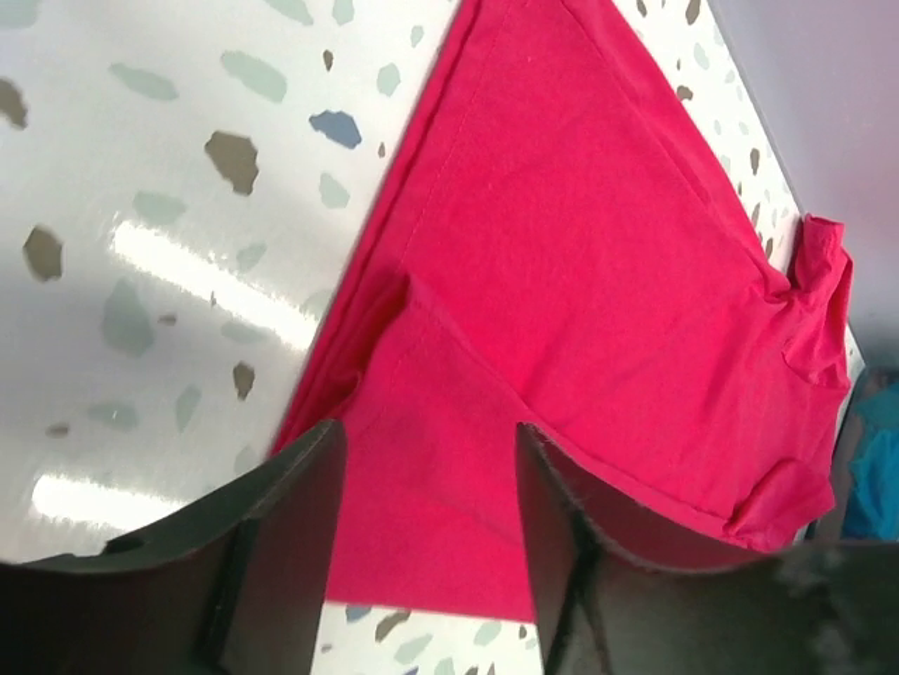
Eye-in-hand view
**Question:** Relative to the hand, does the pink cloth at pixel (604,239) fall on the left or right?
**Answer:** Looks like right.

**Question:** How far must the jaws travel forward to reach the level of the pink cloth at pixel (604,239)? Measure in metres.
**Answer:** 0.155 m more.

